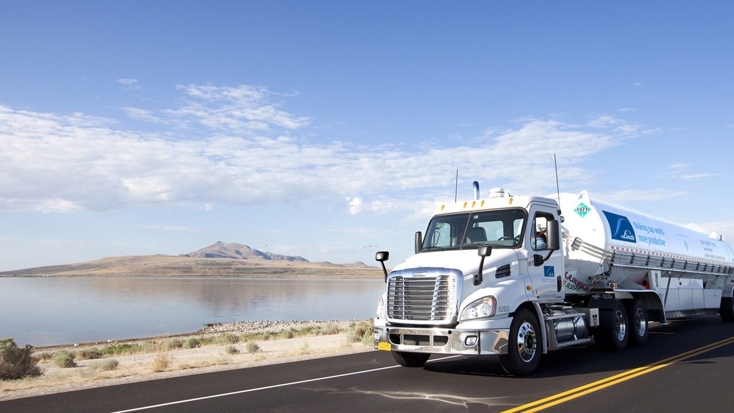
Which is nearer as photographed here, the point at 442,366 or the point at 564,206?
the point at 442,366

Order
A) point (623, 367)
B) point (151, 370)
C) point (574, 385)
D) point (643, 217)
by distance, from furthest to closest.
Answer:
point (643, 217), point (151, 370), point (623, 367), point (574, 385)

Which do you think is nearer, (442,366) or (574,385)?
(574,385)

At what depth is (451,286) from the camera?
9.61 meters

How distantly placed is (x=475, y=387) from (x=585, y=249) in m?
5.71

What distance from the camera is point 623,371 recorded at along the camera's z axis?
33.3ft

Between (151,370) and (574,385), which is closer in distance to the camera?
(574,385)

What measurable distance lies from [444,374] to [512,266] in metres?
2.27

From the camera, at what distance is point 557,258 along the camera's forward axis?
11.4 m

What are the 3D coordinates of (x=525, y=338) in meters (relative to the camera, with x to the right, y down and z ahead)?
(2.76, 2.29, 10.07)

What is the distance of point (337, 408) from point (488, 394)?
223cm

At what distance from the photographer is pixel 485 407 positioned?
7.52 metres

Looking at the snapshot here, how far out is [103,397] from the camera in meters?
9.43

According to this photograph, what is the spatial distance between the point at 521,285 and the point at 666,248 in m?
8.66

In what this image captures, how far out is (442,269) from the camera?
384 inches

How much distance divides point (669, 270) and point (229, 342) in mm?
16281

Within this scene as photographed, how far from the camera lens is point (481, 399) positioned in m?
8.06

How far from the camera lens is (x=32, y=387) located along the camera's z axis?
1100 centimetres

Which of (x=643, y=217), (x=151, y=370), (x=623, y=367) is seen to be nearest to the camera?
(x=623, y=367)

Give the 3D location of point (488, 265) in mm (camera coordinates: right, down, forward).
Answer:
(2061, 1012, 9919)

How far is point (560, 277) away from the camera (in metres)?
11.4

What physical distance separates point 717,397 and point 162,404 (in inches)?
306

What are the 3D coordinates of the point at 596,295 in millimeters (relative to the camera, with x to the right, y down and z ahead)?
(5350, 2087, 13478)
